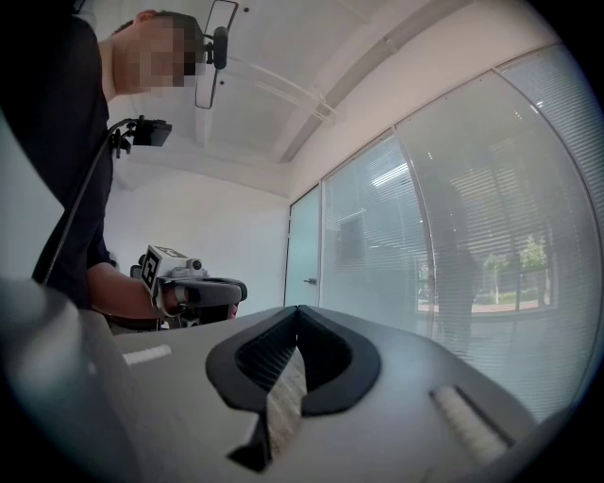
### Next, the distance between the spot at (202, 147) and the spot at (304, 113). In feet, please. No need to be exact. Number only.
6

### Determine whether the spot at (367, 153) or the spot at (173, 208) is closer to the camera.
spot at (367, 153)

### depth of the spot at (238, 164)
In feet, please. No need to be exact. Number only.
7

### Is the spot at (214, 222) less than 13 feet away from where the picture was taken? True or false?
True.

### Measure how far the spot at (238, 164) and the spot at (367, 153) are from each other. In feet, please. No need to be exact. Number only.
6

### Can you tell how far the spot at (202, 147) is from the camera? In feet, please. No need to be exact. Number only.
6

